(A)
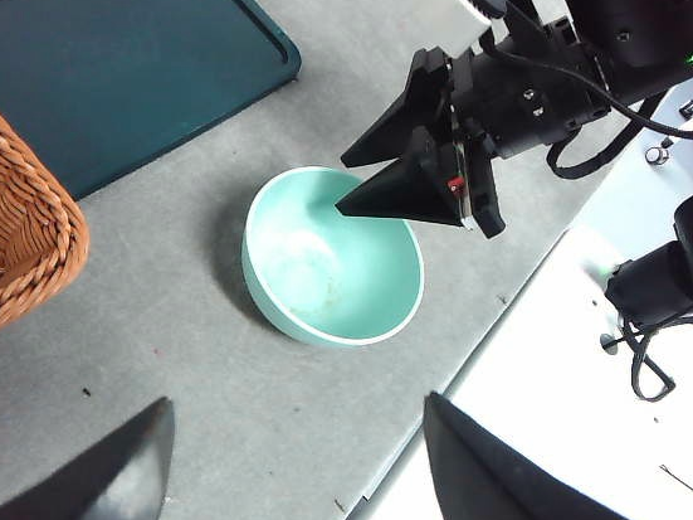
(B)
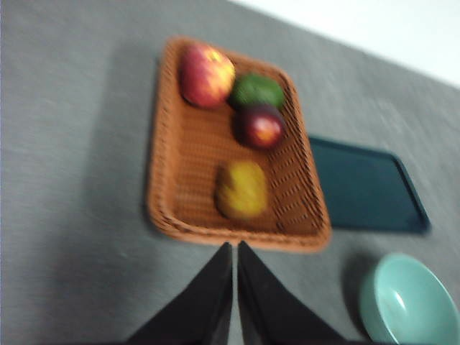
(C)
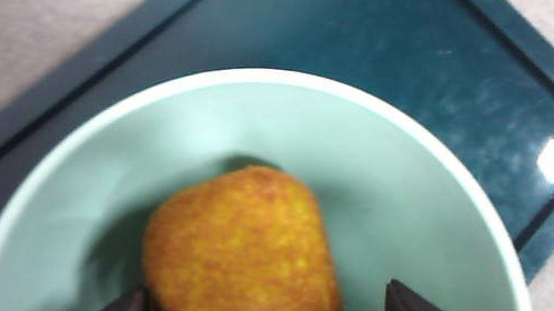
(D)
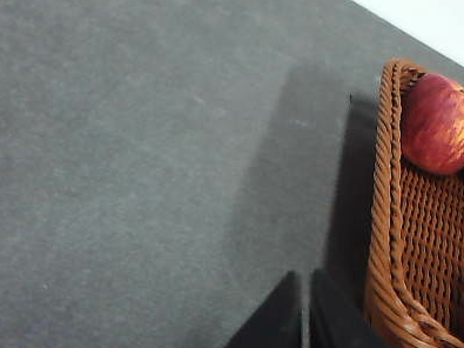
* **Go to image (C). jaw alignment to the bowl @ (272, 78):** left by 0 millimetres, then up by 50 millimetres
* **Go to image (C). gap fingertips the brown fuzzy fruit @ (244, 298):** 9 millimetres
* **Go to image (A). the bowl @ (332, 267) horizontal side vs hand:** right
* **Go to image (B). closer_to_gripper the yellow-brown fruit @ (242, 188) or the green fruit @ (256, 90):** the yellow-brown fruit
